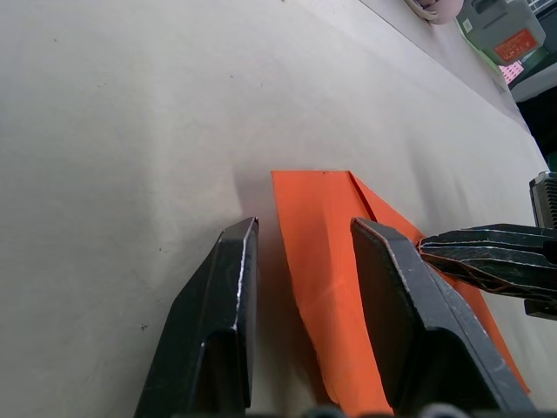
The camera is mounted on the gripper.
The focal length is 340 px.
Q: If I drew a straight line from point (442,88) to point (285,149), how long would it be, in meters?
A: 0.259 m.
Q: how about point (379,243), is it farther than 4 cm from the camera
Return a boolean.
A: True
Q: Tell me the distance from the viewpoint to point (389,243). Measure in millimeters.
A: 76 mm.
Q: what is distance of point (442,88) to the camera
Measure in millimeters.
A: 324 mm.
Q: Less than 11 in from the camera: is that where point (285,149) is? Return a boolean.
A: True
